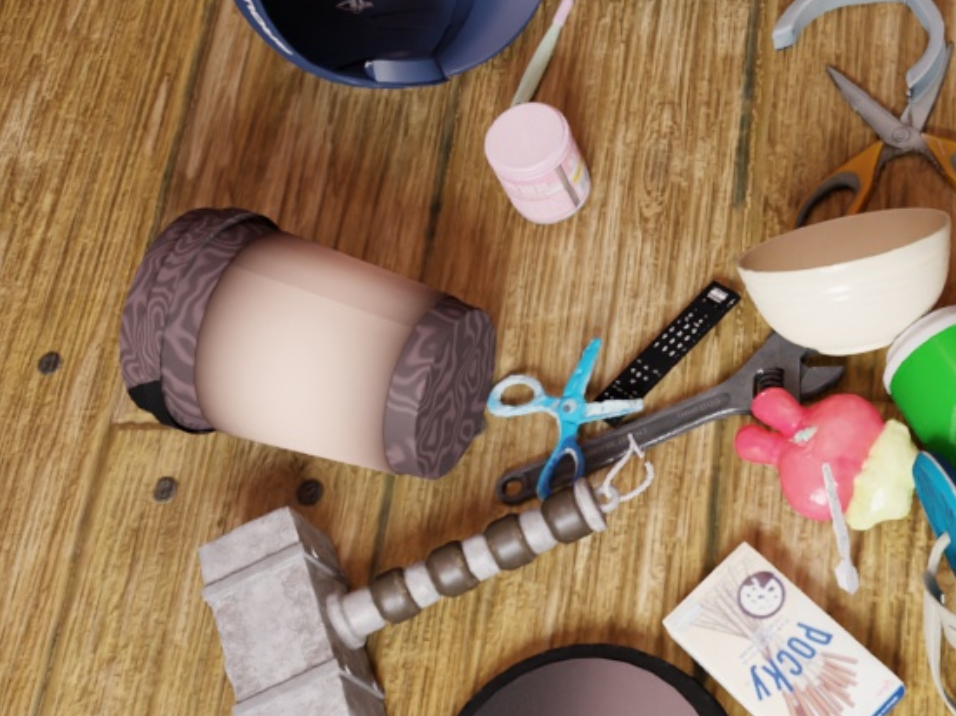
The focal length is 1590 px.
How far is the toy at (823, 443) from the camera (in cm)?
110.6
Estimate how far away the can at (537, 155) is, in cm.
124.1
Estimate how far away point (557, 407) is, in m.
1.16
